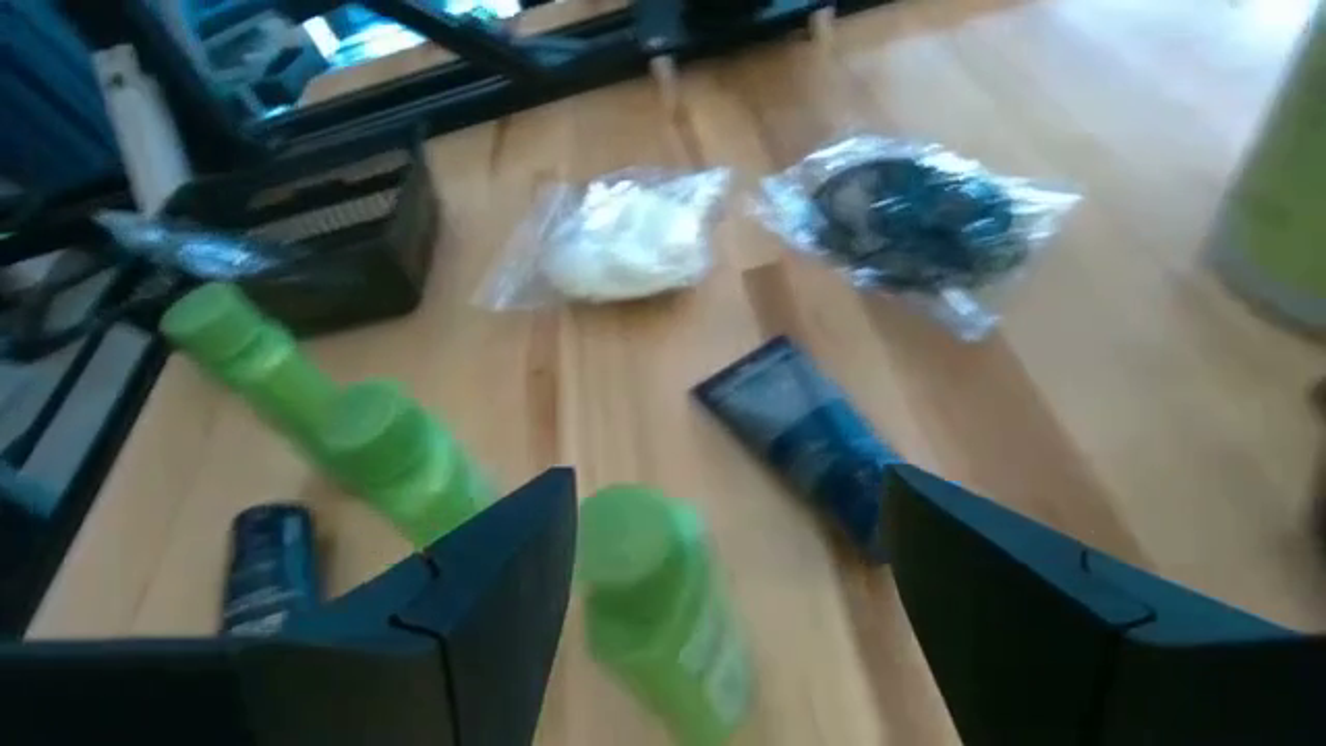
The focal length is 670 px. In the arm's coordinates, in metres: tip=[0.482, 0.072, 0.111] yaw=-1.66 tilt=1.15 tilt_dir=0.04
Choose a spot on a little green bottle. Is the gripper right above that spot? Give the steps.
Little green bottle: pixel (237, 342)
Going straight down, the gripper lands at: (821, 706)
Offset right in the image ≈ -0.160 m
Offset up in the image ≈ 0.091 m
Image right, in the arm's axes = (cos(yaw), sin(yaw)) = (cos(-1.66), sin(-1.66)) = (-0.089, -0.996)
Image up, in the arm's axes = (-sin(yaw), cos(yaw)) = (0.996, -0.089)
Move = offset right · image right + offset up · image up = -0.160 · (-0.089, -0.996) + 0.091 · (0.996, -0.089) = (0.105, 0.151) m
New position = tip + move = (0.482, 0.072) + (0.105, 0.151) = (0.587, 0.223) m
Length of the move = √(0.105² + 0.151²) = 0.184 m
Lined up (within 0.02 m)? 0.184 ≥ 0.02, so no
